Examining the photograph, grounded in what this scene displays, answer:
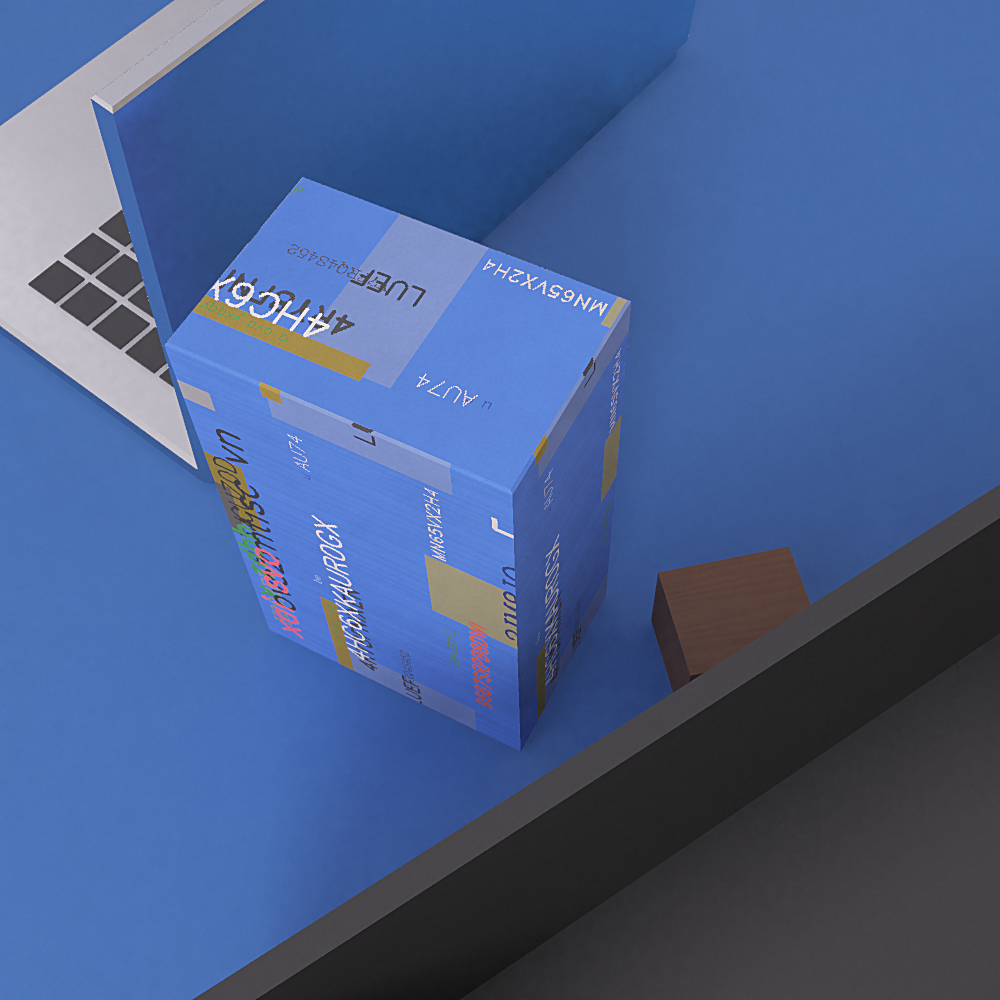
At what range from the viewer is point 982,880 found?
16.65 inches

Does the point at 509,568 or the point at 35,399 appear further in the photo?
the point at 35,399

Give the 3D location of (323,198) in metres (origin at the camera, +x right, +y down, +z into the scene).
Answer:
(-0.047, -0.081, 0.368)

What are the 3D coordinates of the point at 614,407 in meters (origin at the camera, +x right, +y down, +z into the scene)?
(0.032, -0.026, 0.378)

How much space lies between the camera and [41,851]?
17.26 inches

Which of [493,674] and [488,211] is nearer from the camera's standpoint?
[493,674]

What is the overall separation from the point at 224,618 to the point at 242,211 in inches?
5.81

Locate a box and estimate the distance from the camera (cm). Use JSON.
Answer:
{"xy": [412, 450], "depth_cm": 32.4}

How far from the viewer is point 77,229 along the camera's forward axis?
56.6 cm

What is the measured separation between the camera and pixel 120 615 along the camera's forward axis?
0.483 metres

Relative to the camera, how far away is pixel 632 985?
0.409m

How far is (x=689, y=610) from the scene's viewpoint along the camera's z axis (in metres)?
0.440

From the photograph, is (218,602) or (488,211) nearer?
(218,602)

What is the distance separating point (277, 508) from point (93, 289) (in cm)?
20.5

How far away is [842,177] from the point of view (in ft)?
1.927

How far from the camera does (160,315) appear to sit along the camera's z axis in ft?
1.364

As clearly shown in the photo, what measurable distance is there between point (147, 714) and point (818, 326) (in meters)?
0.295

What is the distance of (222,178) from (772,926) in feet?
0.906
